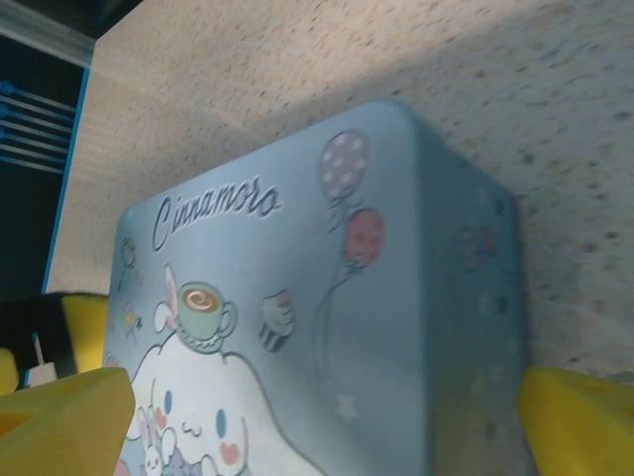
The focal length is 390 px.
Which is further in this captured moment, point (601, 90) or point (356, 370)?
point (601, 90)

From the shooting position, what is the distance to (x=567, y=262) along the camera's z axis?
4.88 inches

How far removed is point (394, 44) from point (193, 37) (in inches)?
9.50

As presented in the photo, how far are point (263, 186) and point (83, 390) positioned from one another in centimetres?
6.7

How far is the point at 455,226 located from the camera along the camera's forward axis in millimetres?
92

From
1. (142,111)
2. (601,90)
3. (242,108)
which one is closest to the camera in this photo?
(601,90)

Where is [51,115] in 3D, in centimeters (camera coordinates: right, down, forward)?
(-45.5, -21.5, 65.3)

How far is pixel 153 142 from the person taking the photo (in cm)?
38.2

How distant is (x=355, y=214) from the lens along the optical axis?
0.292 ft

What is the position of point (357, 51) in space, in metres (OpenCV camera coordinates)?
(0.020, -0.101, 0.204)

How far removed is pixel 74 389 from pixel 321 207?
0.217 feet

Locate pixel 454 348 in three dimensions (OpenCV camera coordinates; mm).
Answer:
(30, 23, 84)

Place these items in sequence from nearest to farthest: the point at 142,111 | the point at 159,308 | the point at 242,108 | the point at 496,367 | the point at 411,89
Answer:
the point at 496,367 < the point at 159,308 < the point at 411,89 < the point at 242,108 < the point at 142,111

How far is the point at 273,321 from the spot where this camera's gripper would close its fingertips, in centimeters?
2.1

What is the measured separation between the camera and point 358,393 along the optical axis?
82mm

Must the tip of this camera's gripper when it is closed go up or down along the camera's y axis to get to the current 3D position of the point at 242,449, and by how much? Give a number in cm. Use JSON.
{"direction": "down", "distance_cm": 2.2}

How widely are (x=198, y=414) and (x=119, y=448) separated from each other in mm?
35

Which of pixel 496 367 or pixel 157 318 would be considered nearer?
pixel 496 367

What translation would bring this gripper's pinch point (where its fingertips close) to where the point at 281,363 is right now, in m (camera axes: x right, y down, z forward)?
(-0.011, -0.004, 0.006)

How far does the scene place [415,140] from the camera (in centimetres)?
8.3

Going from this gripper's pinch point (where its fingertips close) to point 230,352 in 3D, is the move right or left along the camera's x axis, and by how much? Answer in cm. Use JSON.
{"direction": "left", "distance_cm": 2.8}

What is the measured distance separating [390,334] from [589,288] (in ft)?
0.263

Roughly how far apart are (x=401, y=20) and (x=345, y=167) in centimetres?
13.3

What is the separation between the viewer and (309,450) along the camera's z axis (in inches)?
3.50

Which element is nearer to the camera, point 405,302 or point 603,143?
point 405,302

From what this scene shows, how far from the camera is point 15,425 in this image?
0.225 feet

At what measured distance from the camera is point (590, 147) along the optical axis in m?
0.124
